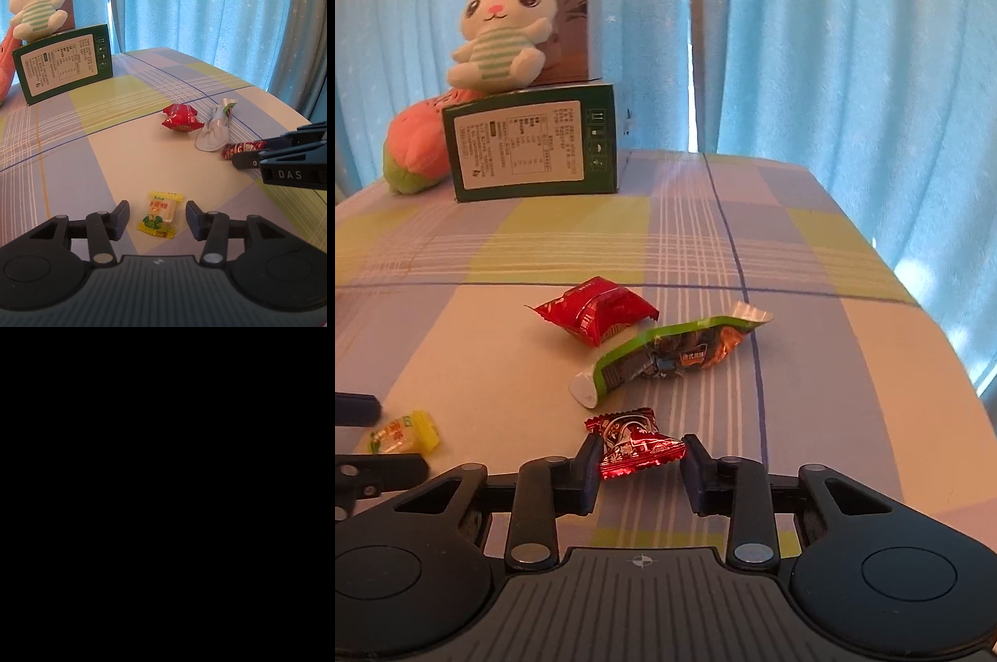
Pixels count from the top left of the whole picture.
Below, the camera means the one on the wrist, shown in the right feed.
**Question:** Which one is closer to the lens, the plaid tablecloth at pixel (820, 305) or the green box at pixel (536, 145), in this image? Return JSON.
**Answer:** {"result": "plaid tablecloth"}

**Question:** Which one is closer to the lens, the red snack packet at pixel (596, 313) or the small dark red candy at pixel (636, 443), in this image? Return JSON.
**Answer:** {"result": "small dark red candy"}

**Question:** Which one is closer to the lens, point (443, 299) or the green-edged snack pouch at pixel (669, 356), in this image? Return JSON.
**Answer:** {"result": "green-edged snack pouch at pixel (669, 356)"}

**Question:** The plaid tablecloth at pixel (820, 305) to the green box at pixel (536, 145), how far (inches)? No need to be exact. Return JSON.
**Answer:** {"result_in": 13}

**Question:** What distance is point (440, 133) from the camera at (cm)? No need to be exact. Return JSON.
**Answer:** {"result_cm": 40}

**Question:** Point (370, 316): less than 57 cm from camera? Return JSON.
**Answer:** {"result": true}

